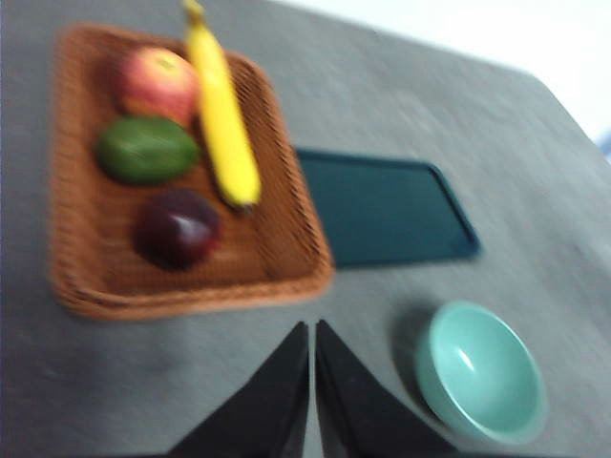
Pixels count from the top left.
> Given the gripper's current pointing direction, how far ahead of the fingertips is the green fruit? Round it.
About 24cm.
> how far do I still have to push forward to be even with the apple
Round it.
About 28cm.
> Distance between end-effector fingertips and the plum? Round it.
About 21cm.
> What move do the gripper fingers need, in their own frame, to reach the banana? Round it.
Left by 9cm / up by 3cm / forward by 32cm.
> What's the distance from the claw tips to the brown wicker basket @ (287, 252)? Round it.
About 25cm.
> For alignment with the apple, what lateral step should the arm take? Round it.
Left by 13cm.
> What move in the plane perpendicular to the gripper's axis makes the tool tip face the green fruit head-on? Round it.
Left by 13cm / up by 1cm.
